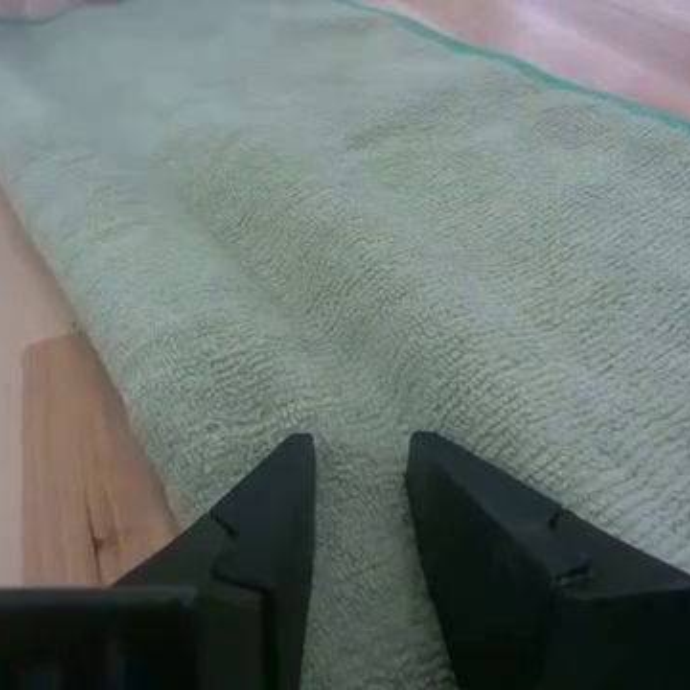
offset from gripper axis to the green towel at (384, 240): right: 0.4 in and up: 1.1 in
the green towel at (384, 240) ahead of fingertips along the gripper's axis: 2.2 in
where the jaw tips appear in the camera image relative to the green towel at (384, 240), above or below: below
